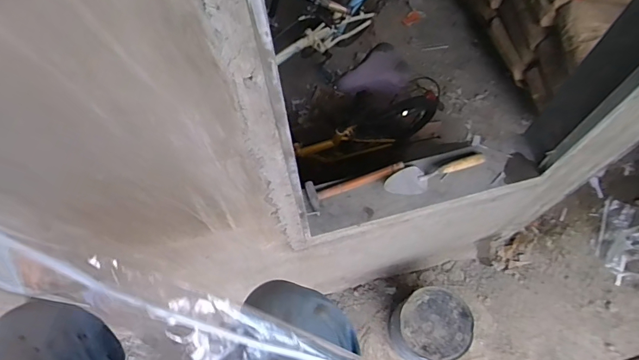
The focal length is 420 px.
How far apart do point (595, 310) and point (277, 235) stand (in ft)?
5.322

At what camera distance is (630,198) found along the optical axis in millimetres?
1988

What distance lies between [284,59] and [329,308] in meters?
1.496

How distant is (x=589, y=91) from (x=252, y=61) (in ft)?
2.658

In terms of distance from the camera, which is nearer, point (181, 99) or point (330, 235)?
point (181, 99)

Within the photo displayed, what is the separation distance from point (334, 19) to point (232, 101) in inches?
66.02

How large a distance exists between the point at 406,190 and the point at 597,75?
49.5 centimetres

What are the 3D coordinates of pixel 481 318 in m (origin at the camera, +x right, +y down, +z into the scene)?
(0.732, 0.626, 1.890)

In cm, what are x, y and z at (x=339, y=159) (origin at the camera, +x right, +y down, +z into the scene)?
(9.3, -9.3, 190.8)

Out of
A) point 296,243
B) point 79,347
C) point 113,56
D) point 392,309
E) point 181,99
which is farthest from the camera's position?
point 392,309

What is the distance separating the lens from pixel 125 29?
38.8 cm

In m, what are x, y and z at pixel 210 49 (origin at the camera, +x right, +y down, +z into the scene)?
(-0.113, -0.134, 0.430)

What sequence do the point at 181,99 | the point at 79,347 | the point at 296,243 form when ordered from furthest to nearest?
1. the point at 296,243
2. the point at 79,347
3. the point at 181,99

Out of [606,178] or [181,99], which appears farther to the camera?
[606,178]

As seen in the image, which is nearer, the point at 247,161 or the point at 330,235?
the point at 247,161

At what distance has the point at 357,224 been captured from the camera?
1.138 m

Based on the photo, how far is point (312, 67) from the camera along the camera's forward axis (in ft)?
7.471

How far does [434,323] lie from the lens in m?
1.566

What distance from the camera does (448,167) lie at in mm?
1156

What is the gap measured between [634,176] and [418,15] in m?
1.425

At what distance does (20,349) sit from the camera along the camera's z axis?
52.1 cm

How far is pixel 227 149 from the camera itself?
0.611 m

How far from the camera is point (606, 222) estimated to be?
1.987 meters
